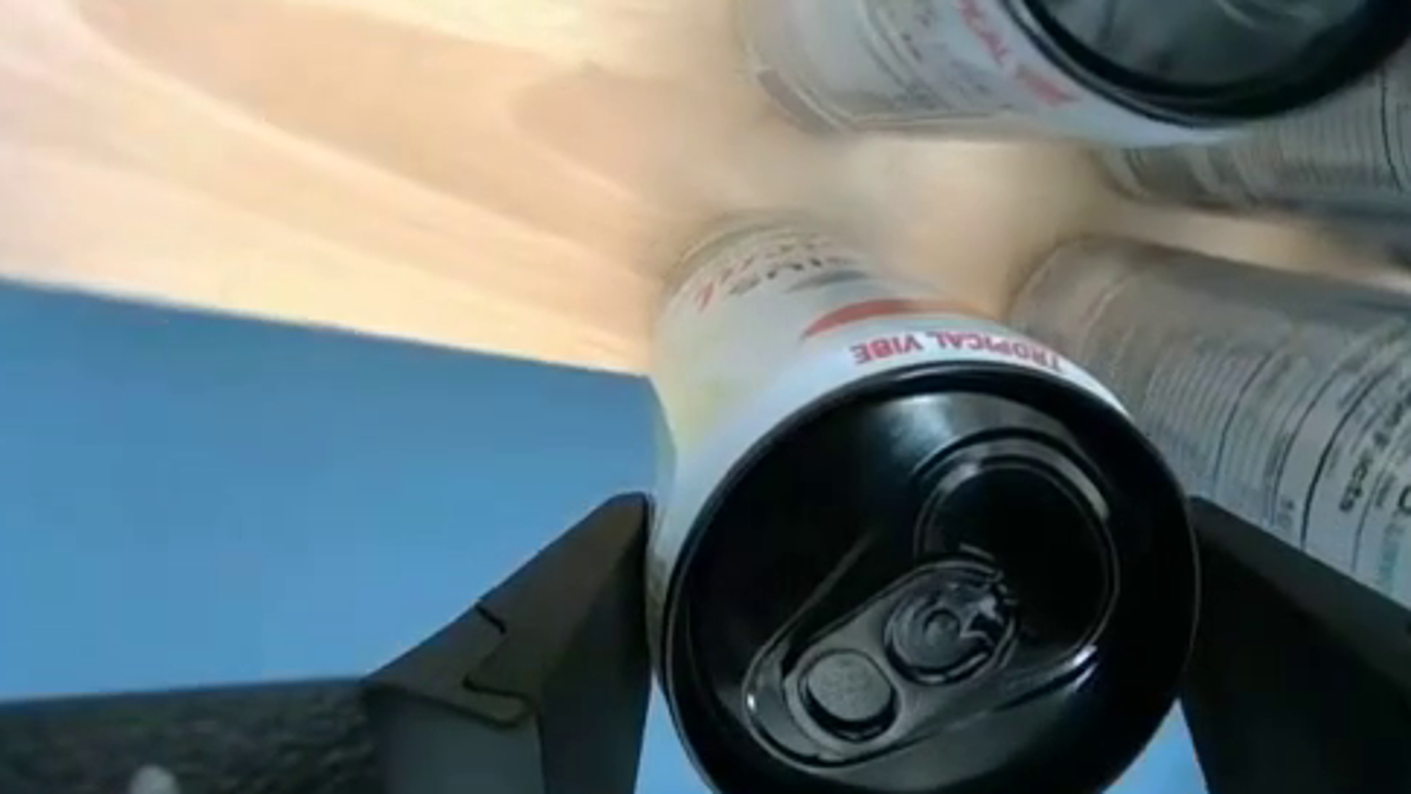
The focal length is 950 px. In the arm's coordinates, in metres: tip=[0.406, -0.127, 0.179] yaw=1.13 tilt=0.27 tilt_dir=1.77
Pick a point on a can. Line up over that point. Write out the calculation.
Can: at (891, 594)
Going straight down, the gripper lands at: (918, 543)
Gap right in the picture ≈ -0.009 m
Gap up in the picture ≈ 0.002 m
Picture right, in the arm's axes = (cos(yaw), sin(yaw)) = (cos(1.13), sin(1.13)) = (0.427, 0.904)
Picture up, in the arm's axes = (-sin(yaw), cos(yaw)) = (-0.904, 0.427)
Move = gap right * picture right + gap up * picture up = -0.009 * (0.427, 0.904) + 0.002 * (-0.904, 0.427) = (-0.006, -0.007) m
New position = tip + move = (0.406, -0.127) + (-0.006, -0.007) = (0.400, -0.134) m
Length of the move = sqrt((-0.006)^2 + (-0.007)^2) = 0.009 m
Lined up already (within 0.02 m)? 0.009 < 0.02, so yes
